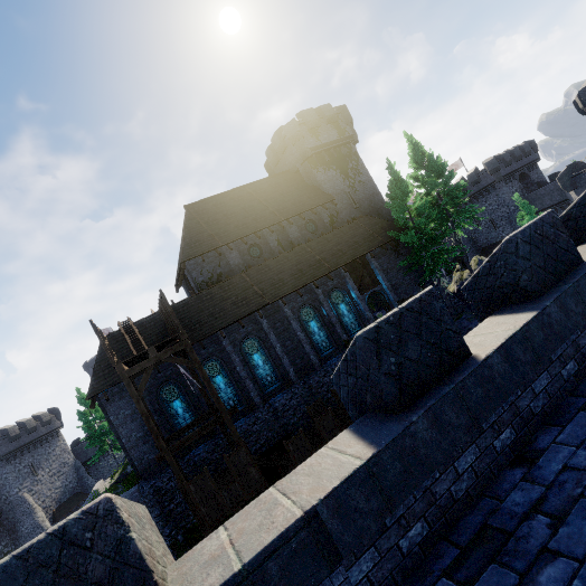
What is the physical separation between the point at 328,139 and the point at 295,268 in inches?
592

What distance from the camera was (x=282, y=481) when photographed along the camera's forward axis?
3820 millimetres

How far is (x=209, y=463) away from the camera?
21544 millimetres

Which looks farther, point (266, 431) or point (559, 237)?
point (266, 431)

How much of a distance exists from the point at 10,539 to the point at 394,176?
190ft

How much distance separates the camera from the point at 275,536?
2.91 metres

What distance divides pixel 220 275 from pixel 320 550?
86.6 feet

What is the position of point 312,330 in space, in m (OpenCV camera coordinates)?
(1.47, 2.82, 26.90)

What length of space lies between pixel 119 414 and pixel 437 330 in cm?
2172

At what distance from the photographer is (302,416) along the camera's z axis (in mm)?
24204

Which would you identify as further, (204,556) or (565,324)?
(565,324)

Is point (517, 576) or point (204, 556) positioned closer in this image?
point (517, 576)

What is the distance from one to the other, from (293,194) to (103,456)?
173 ft

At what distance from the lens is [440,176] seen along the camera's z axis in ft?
103

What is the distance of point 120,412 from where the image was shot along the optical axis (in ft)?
69.3

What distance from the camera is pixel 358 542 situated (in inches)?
122

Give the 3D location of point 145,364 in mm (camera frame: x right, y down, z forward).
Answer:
(-6527, 3152, 15847)

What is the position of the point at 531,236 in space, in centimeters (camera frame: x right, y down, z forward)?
(358, -85, 537)

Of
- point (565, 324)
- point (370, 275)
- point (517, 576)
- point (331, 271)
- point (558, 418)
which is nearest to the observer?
point (517, 576)

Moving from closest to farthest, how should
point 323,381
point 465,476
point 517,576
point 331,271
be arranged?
point 517,576, point 465,476, point 323,381, point 331,271

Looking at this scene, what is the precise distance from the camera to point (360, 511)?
10.4ft

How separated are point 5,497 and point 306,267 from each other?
45.8 meters

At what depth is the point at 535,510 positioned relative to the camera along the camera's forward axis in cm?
318
